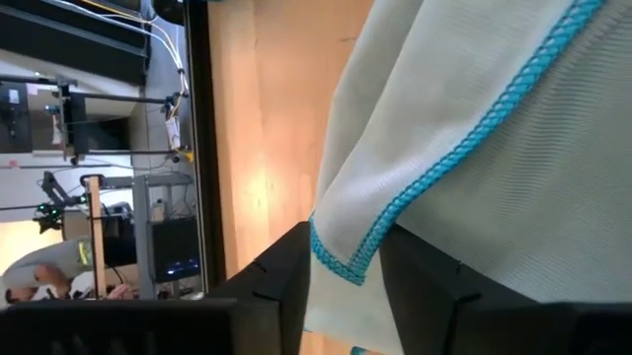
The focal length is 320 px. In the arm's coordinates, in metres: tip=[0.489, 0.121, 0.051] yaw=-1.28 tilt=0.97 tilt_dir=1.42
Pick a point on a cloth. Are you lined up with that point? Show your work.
Cloth: pixel (479, 148)
Where the gripper would land if it went straight down: (348, 236)
Offset right in the image ≈ 0.031 m
Offset up in the image ≈ 0.029 m
Image right, in the arm's axes = (cos(yaw), sin(yaw)) = (cos(-1.28), sin(-1.28)) = (0.287, -0.958)
Image up, in the arm's axes = (-sin(yaw), cos(yaw)) = (0.958, 0.287)
Move = offset right × image right + offset up × image up = 0.031 × (0.287, -0.958) + 0.029 × (0.958, 0.287) = (0.037, -0.021) m
Target = tip + move = (0.489, 0.121) + (0.037, -0.021) = (0.526, 0.100) m
Distance to move = √(0.037² + (-0.021)²) = 0.043 m
Lined up (within 0.02 m)? 0.043 ≥ 0.02, so no
